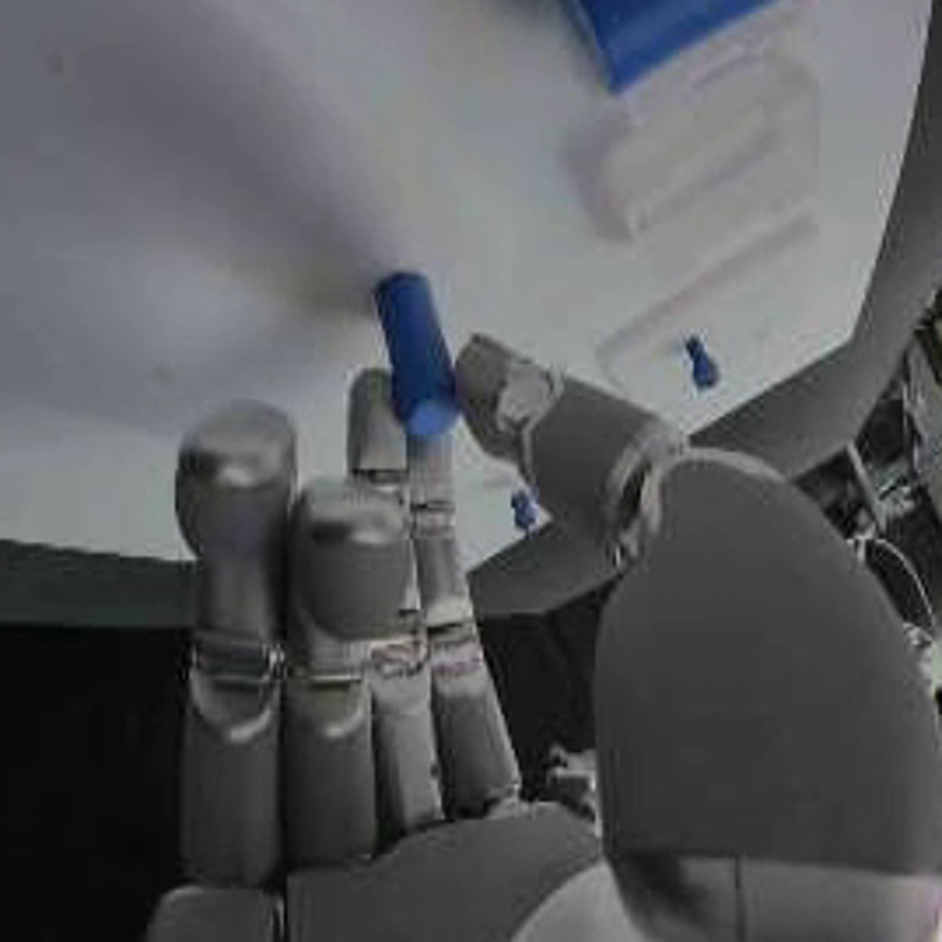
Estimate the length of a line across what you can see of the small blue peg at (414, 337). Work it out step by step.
Physical size: about 4.1 cm
Edges: (404, 276), (432, 438)
Size in pixels = sqrt((432 - 404)^2 + (438 - 276)^2) = 164 px
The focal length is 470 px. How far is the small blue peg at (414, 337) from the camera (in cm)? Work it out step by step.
Depth = focal length * physical size / size in pixels = 470 * 4.1 / 164 = 11.7 cm
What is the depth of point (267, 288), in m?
0.12
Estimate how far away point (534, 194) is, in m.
0.13
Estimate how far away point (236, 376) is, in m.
0.14
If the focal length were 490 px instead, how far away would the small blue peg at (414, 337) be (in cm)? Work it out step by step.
Depth = focal length * physical size / size in pixels = 490 * 4.1 / 164 = 12.2 cm
